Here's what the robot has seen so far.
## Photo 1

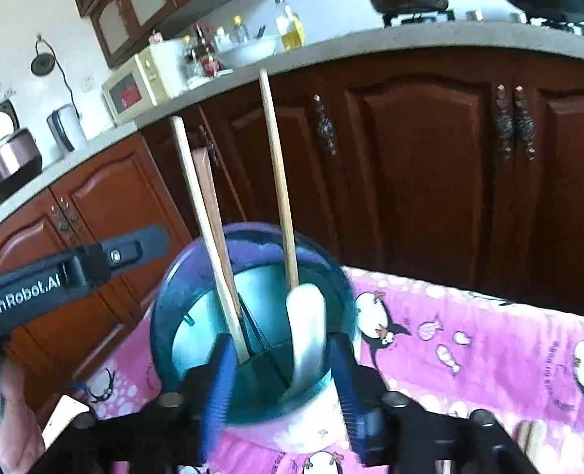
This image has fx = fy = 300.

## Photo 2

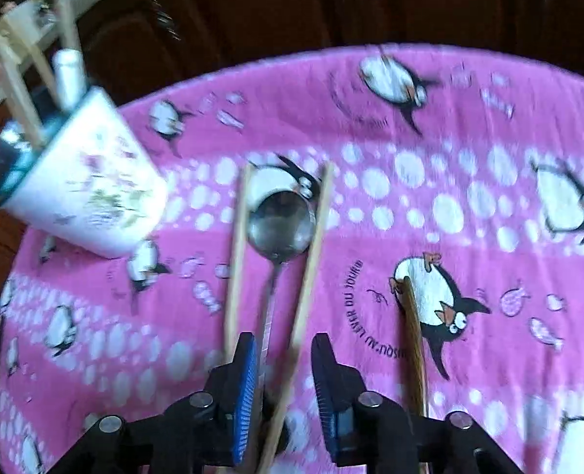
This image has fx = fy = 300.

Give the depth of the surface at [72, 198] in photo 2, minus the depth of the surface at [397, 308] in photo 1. -2.6 inches.
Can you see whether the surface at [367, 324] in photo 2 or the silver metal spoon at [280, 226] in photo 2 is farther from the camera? The silver metal spoon at [280, 226] in photo 2.
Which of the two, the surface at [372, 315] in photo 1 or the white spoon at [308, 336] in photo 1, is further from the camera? The surface at [372, 315] in photo 1.
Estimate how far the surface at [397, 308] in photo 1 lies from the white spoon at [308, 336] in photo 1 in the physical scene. 4.6 inches.
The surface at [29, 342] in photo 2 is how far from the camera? 7.9 inches.
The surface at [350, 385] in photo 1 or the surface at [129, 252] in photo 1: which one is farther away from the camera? The surface at [129, 252] in photo 1.
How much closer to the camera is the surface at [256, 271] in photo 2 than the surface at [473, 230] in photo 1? 16.7 inches.
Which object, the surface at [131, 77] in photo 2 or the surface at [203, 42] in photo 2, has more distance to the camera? The surface at [131, 77] in photo 2.
